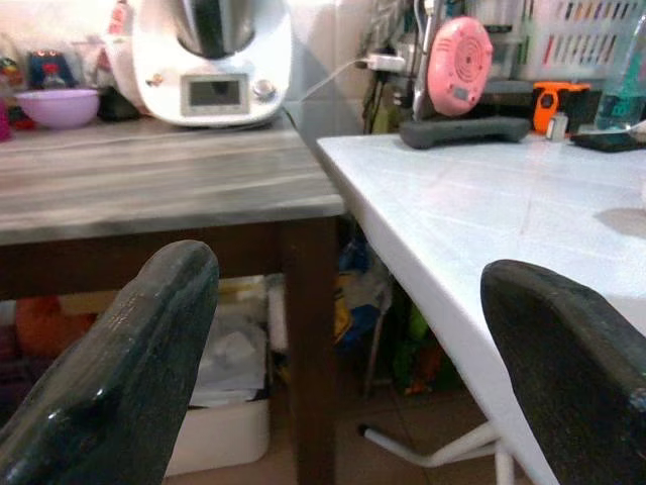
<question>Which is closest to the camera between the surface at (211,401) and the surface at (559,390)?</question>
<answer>The surface at (559,390)</answer>
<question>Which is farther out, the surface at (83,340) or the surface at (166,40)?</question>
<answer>The surface at (166,40)</answer>
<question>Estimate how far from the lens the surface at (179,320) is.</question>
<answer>Roughly 7.4 cm</answer>
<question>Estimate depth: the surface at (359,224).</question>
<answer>Roughly 43.0 cm</answer>
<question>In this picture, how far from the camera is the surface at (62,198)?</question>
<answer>Roughly 42.5 cm</answer>
